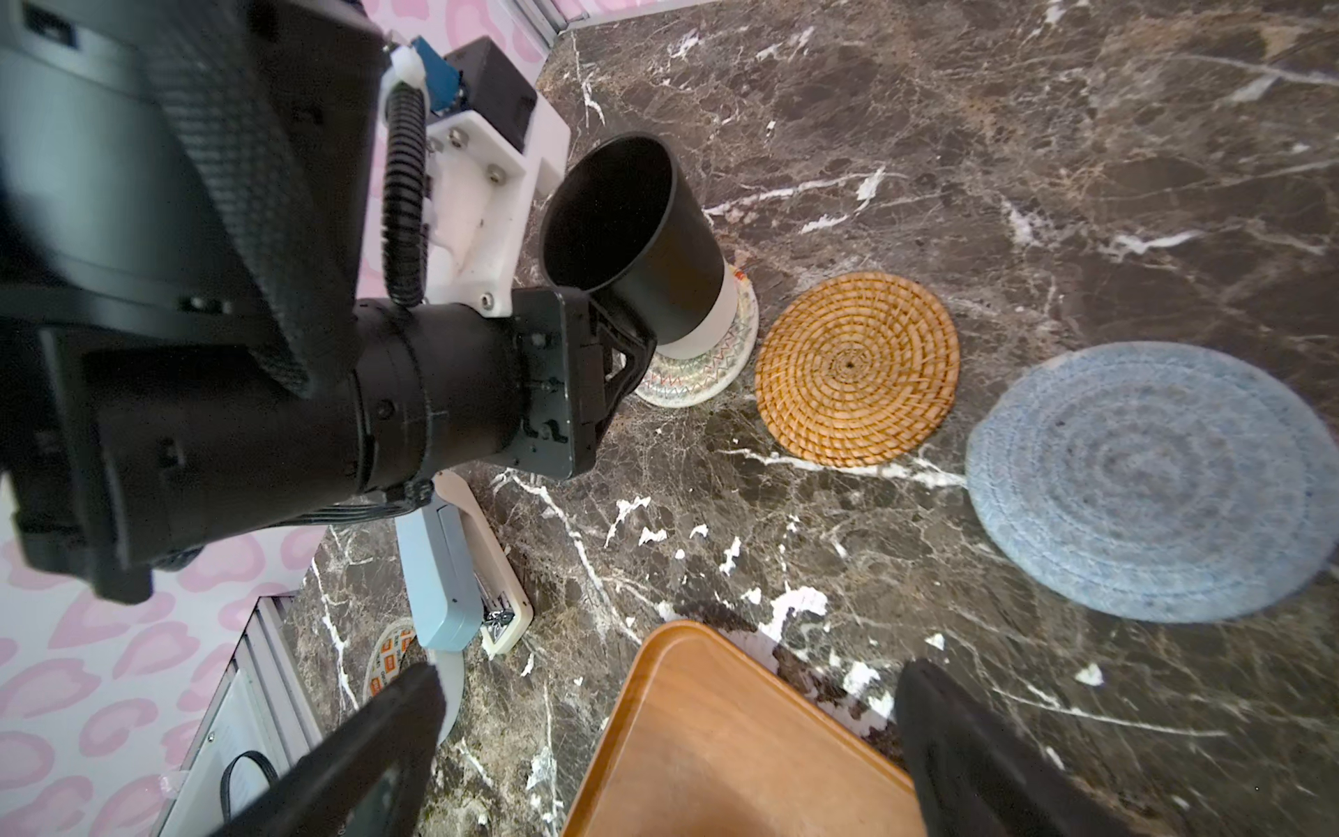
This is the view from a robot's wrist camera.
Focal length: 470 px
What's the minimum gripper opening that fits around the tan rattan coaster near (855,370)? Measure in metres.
0.105 m or so.
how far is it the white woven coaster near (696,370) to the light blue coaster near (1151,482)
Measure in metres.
Straight line: 0.217 m.
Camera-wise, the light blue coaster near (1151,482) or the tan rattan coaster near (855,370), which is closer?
I'd say the light blue coaster.
